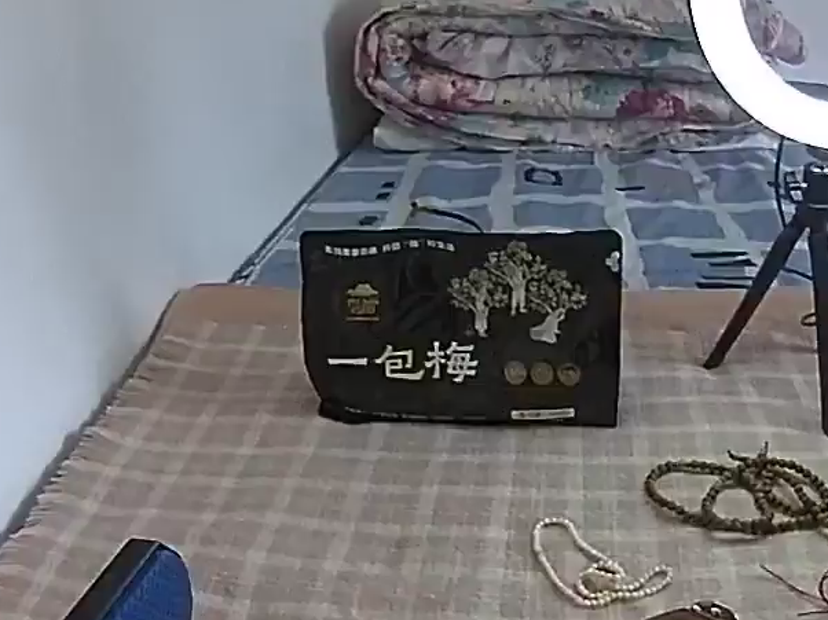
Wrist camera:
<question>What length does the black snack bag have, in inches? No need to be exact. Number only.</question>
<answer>9</answer>
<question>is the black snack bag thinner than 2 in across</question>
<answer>nope</answer>
